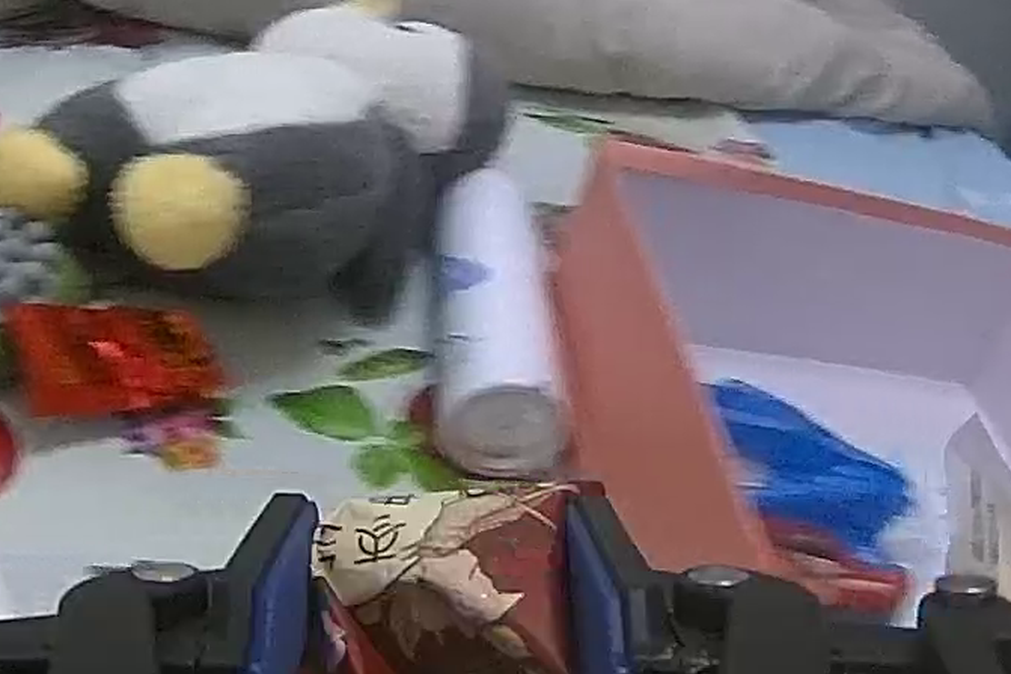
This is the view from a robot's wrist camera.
Operator: Tell me the coordinates of the plush penguin in the camera's frame of reference, where the axes are x right, y up, z backward, in m.
Robot: [-0.067, 0.040, -0.501]
